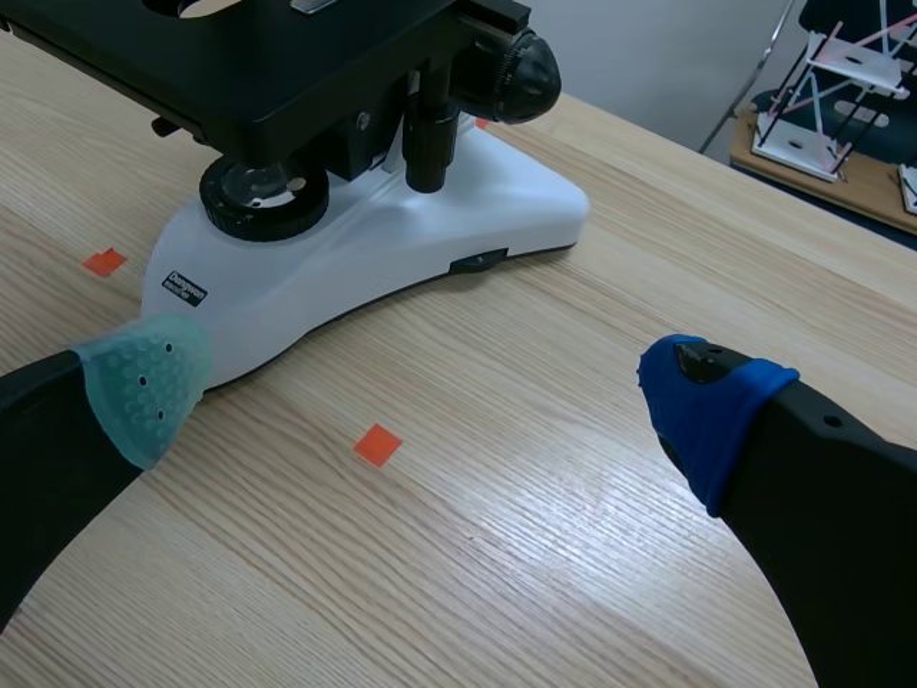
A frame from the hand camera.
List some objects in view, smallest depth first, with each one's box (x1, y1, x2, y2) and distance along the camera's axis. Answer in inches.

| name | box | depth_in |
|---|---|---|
| orange tape square | [354, 424, 403, 467] | 12.1 |
| orange tape square | [83, 248, 126, 277] | 13.8 |

